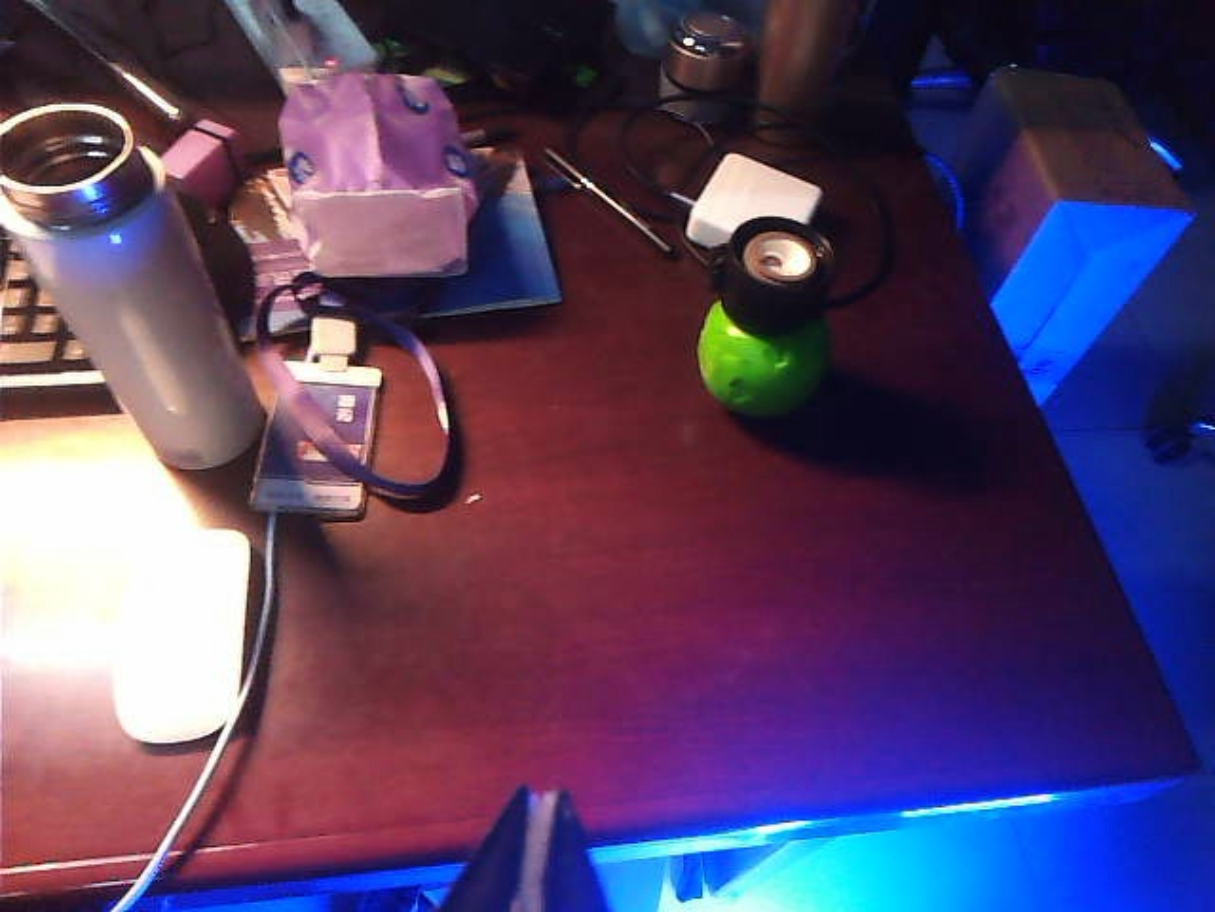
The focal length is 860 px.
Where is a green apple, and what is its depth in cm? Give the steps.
Location: (764, 358)
Opposite edges: (698, 351), (822, 375)
Span in pixels = √((822 - 698)² + (375 - 351)²) = 126 px
Physical span ≈ 7.7 cm
Distance = focal length · physical span / span in pixels = 860 · 7.7 / 126 = 52.6 cm
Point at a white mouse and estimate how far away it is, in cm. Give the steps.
Location: (183, 633)
Opposite edges: (172, 744), (200, 531)
Span in pixels = √((200 - 172)² + (744 - 531)²) = 215 px
Physical span ≈ 11.2 cm
Distance = focal length · physical span / span in pixels = 860 · 11.2 / 215 = 44.8 cm
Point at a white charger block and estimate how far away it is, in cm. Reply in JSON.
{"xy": [752, 196], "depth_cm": 63.2}
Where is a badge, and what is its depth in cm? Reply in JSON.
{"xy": [321, 434], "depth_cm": 51.1}
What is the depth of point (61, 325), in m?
0.515
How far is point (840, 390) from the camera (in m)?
0.578
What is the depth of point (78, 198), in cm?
34.6
